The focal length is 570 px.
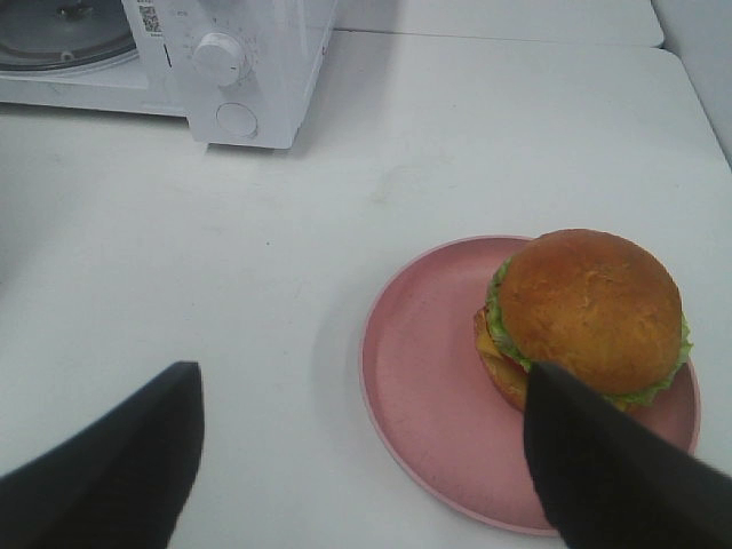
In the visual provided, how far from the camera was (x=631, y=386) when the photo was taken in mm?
313

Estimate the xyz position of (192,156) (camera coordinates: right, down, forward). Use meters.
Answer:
(-0.164, -0.092, 0.544)

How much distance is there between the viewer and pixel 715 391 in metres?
0.38

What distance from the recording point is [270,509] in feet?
1.09

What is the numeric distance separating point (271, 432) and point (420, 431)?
0.309 ft

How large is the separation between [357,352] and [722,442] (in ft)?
0.78

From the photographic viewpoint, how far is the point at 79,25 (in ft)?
2.02

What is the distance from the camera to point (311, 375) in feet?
1.28

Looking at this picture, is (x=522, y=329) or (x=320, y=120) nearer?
(x=522, y=329)

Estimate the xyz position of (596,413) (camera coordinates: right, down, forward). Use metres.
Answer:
(0.039, 0.027, 0.096)

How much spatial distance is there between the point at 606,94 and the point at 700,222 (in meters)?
0.19

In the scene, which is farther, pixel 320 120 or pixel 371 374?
pixel 320 120

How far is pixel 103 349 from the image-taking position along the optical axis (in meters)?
0.41

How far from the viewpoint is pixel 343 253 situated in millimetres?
463

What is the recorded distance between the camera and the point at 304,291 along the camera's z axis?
1.437ft

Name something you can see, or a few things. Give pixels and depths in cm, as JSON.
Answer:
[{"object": "pink plate", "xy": [430, 388], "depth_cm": 38.0}, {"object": "burger", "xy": [589, 312], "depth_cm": 30.7}]

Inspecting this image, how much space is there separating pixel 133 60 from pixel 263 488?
421mm

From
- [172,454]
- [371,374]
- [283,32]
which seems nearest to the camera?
[172,454]
